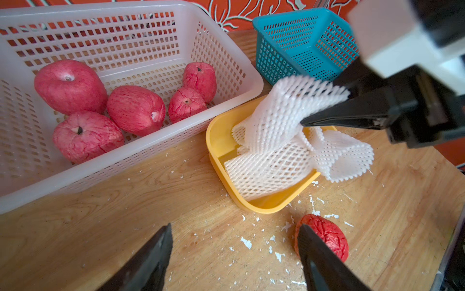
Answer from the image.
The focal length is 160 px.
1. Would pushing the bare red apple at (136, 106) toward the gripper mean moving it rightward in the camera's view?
Yes
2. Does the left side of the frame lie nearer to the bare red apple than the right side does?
Yes
